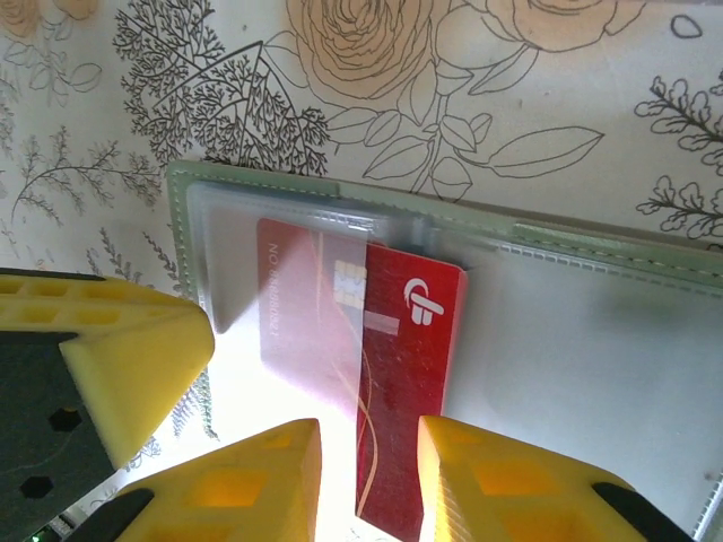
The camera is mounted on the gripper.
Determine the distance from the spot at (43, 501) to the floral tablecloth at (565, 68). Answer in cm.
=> approximately 14.2 centimetres
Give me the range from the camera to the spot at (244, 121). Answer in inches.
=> approximately 4.7 inches
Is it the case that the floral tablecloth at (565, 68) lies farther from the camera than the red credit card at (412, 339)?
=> no
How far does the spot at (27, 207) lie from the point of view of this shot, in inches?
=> approximately 8.1 inches
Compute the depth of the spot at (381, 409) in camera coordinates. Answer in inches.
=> approximately 4.4 inches
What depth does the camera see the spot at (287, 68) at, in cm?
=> approximately 10.7 centimetres
